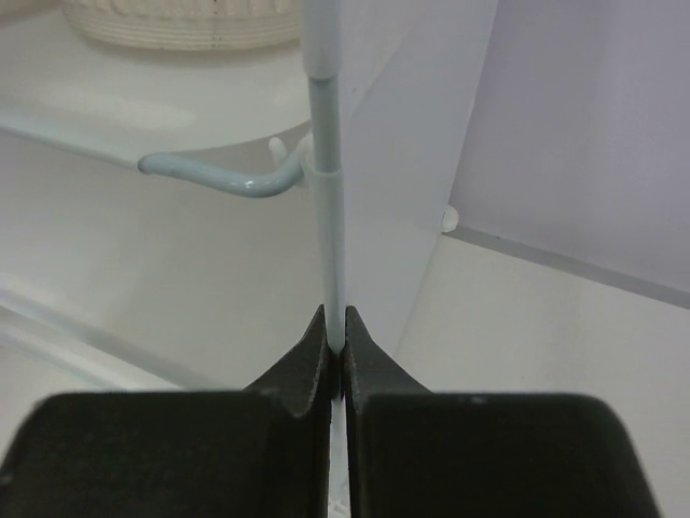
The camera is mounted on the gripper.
The spot at pixel (212,387) is at a depth of 36.5 cm.
The spot at pixel (160,248) is at a depth of 43.0 cm.
The spot at pixel (528,263) is at a depth of 44.4 cm.
The spot at pixel (621,263) is at a depth of 42.9 cm.
The spot at pixel (672,185) is at a depth of 35.4 cm.
The spot at pixel (443,288) is at a depth of 42.3 cm.
The spot at pixel (646,178) sits 35.9 cm from the camera.
